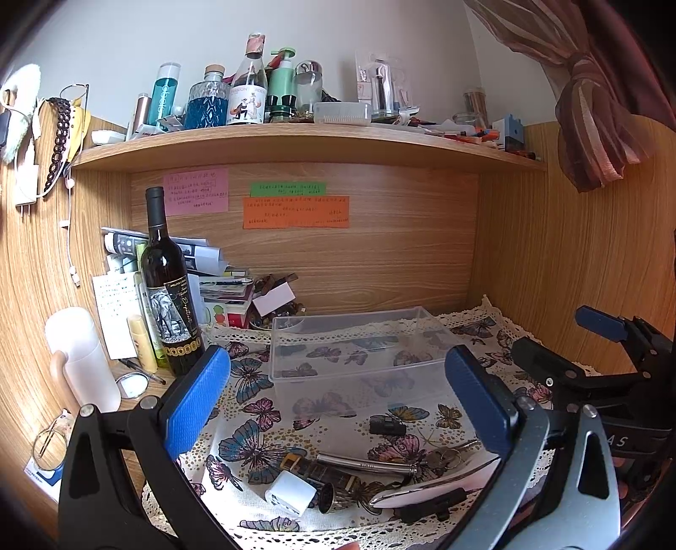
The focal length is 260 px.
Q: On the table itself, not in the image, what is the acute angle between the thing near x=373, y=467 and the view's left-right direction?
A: ~12°
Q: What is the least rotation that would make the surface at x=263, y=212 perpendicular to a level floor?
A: ~1°
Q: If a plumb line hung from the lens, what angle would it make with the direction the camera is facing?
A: ~71°
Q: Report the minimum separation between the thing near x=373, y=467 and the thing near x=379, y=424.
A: ~5cm
